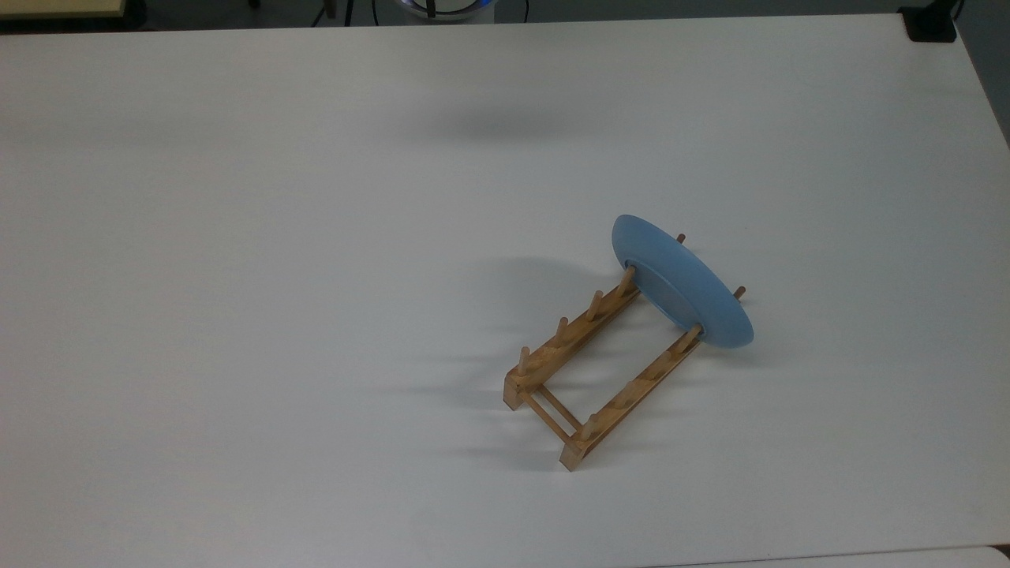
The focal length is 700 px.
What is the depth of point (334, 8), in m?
0.65
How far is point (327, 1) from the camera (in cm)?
63.6
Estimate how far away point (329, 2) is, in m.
0.64
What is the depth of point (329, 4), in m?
0.64
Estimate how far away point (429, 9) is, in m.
0.65
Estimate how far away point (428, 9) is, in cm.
64.6
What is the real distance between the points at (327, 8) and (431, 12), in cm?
9.5
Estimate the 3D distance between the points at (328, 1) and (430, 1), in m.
0.09
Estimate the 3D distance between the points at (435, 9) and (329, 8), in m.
0.10
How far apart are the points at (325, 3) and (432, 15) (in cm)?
9.7
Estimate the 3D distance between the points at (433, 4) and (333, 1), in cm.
9.4
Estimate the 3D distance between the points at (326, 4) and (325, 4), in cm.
0.1
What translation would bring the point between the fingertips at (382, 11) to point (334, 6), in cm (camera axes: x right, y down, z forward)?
-4.3, -0.2, -0.7
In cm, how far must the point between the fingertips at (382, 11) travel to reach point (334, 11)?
4.4
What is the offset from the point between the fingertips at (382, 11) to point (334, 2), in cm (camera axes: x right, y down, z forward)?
-4.3, -0.5, -0.7
